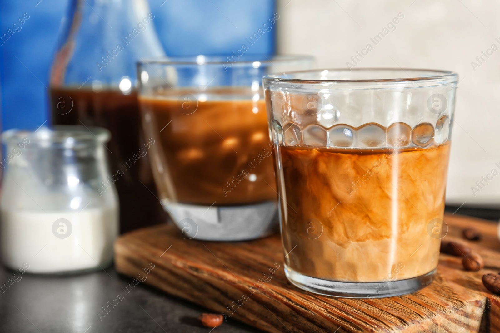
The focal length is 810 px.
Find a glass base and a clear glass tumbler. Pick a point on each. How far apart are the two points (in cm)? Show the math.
Glass base: at (359, 287), depth ≈ 34.5 cm
Clear glass tumbler: at (361, 176), depth ≈ 33.6 cm
Offset in the image plane ≈ 4.7 cm
Depth offset = 34.5 − 33.6 = 0.9 cm
Distance = √(offset in the image plane² + depth offset²) = √(4.7² + 0.9²) = 4.8 cm
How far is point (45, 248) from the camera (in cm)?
42.9
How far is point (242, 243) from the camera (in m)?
0.43
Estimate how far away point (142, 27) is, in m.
0.51
